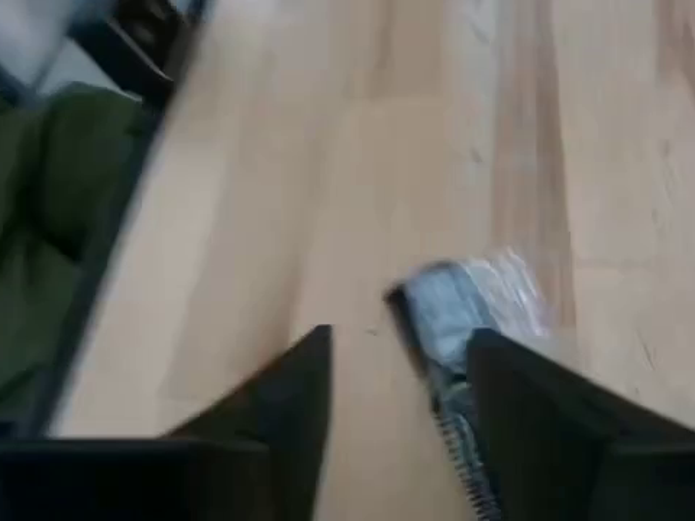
From the camera's point of view, is the point at (x=323, y=62) or the dark wrapped toiletry at (x=449, y=336) farther away?
The point at (x=323, y=62).
For the point at (x=222, y=78) and the point at (x=171, y=424), how much farther from the camera is the first?
70 millimetres.
Nearer to camera: the point at (x=443, y=486), or the point at (x=171, y=81)?
The point at (x=443, y=486).
What is the direct line distance between the point at (x=171, y=424) and the dark wrapped toiletry at (x=449, y=336)?
102 millimetres.
distance from camera to the point at (x=196, y=94)?
236 millimetres.
At what distance from the camera does the point at (x=689, y=25) appear?
170 millimetres.
Not the pixel distance, the real one: how far is the point at (x=196, y=94) from the point at (x=222, y=78)?
15 millimetres.
